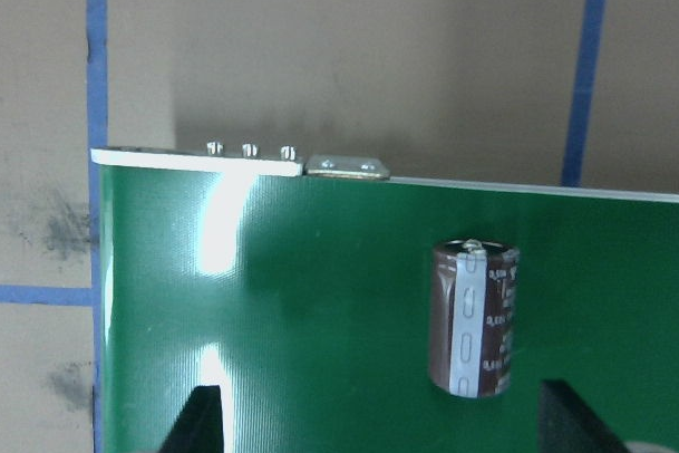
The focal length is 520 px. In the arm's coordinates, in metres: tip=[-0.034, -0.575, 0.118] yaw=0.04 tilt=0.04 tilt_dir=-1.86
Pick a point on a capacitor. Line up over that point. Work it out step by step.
Capacitor: at (474, 271)
Spot straight below the gripper: (367, 334)
Gap right in the image ≈ 0.040 m
Gap up in the image ≈ 0.029 m
Image right, in the arm's axes = (cos(yaw), sin(yaw)) = (cos(0.04), sin(0.04)) = (0.999, 0.040)
Image up, in the arm's axes = (-sin(yaw), cos(yaw)) = (-0.040, 0.999)
Move = gap right * image right + gap up * image up = 0.040 * (0.999, 0.040) + 0.029 * (-0.040, 0.999) = (0.039, 0.031) m
Goal = tip + move = (-0.034, -0.575) + (0.039, 0.031) = (0.005, -0.544) m
Length of the move = sqrt(0.039^2 + 0.031^2) = 0.050 m
Lined up to begin with (within 0.02 m)? 0.050 >= 0.02, so no
